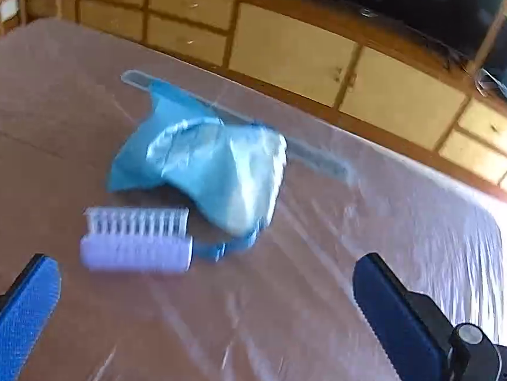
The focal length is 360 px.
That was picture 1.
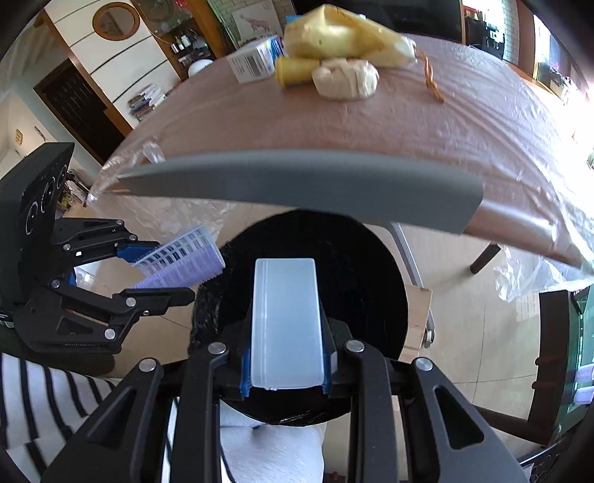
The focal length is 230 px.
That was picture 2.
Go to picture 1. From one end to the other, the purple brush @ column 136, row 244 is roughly 70mm.
